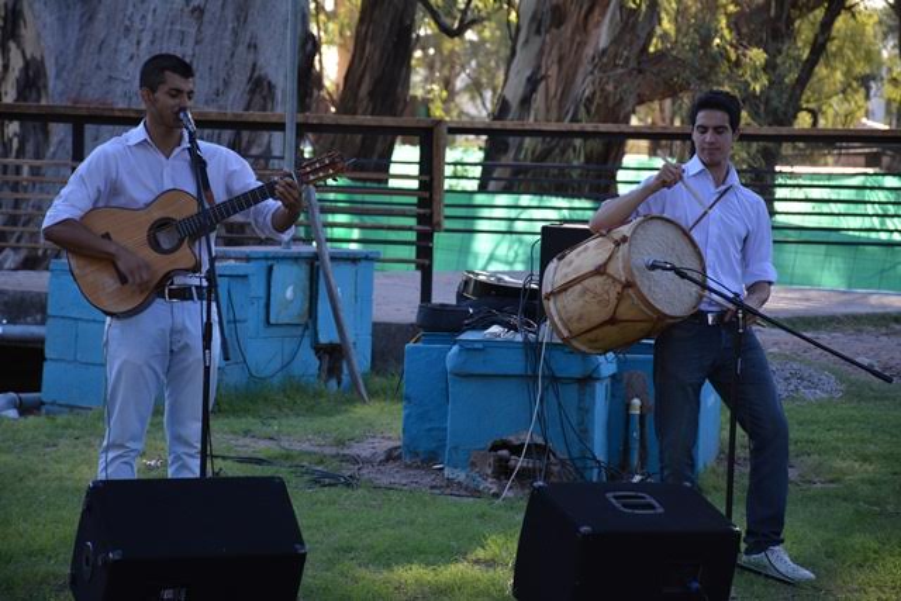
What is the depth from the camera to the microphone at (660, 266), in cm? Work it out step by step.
Edge pixels: (645, 265), (679, 268)
Real size across the view ≈ 13.6 cm
Apparent size = √((679 − 645)² + (268 − 265)²) = 34 px
Focal length ≈ 2270 px
Distance from the camera = focal length × real size / apparent size = 2270 × 13.6 / 34 = 908.0 cm
